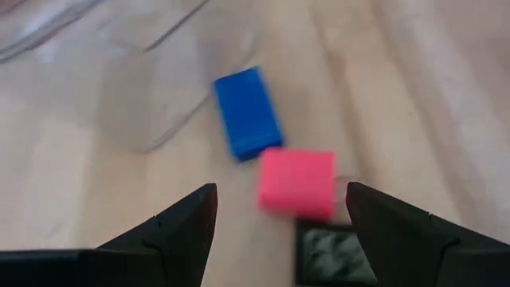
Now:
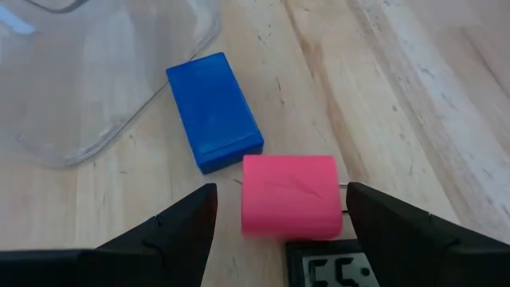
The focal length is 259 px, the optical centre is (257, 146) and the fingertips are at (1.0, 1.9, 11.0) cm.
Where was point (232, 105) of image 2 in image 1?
[261, 110]
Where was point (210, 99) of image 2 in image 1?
[245, 105]
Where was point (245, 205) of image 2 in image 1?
[262, 188]
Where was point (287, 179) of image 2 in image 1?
[296, 170]
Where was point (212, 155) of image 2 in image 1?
[243, 149]
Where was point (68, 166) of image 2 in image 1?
[142, 151]
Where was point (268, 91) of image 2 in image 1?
[295, 97]
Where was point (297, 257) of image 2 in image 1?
[305, 230]
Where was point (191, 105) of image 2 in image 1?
[230, 109]
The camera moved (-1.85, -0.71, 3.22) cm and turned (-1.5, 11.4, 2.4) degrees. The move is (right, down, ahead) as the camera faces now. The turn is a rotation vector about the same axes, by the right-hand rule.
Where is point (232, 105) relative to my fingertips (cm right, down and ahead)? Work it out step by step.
Same point in image 1: (261, 110)
Lens distortion: small
With the camera's turn undone = (261, 110) rotated by (1.5, -11.4, -2.4) degrees = (207, 103)
Shift in x = 207 - 232 = -25 px
Pixels from centre = 207 - 257 = -50 px
Depth = (focal length * move right - pixels from centre * move ahead) / shift = (259 * (-1.85) - (-50) * 3.22) / (-25) = (-479.15 - (-161)) / (-25) = -318.15 / (-25) = 12.7 cm
Right of the camera = (x - centre x) * depth / focal length = (232 - 257) * 12.7 / 259 = -1.2 cm
Down from the camera = (y - centre y) * depth / focal length = (105 - 146) * 12.7 / 259 = -2.0 cm
Offset = (right, down, depth) - fingertips = (-1.2, -2.0, 12.7) - (1.0, 1.9, 11.0) = (-2.2, -3.9, 1.7) cm
Would closing now pinch that exact spot? no
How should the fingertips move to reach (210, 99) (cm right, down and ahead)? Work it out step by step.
Same point in image 1: (245, 105)
Lens distortion: small
With the camera's turn undone = (245, 105) rotated by (1.5, -11.4, -2.4) degrees = (190, 98)
Shift in x = 190 - 210 = -20 px
Pixels from centre = 190 - 257 = -67 px
Depth = (focal length * move right - pixels from centre * move ahead) / shift = (259 * (-1.85) - (-67) * 3.22) / (-20) = (-479.15 - (-215.74)) / (-20) = -263.41 / (-20) = 13.2 cm
Right of the camera = (x - centre x) * depth / focal length = (210 - 257) * 13.2 / 259 = -2.4 cm
Down from the camera = (y - centre y) * depth / focal length = (99 - 146) * 13.2 / 259 = -2.4 cm
Offset = (right, down, depth) - fingertips = (-2.4, -2.4, 13.2) - (1.0, 1.9, 11.0) = (-3.4, -4.3, 2.2) cm
Would closing now pinch that exact spot? no
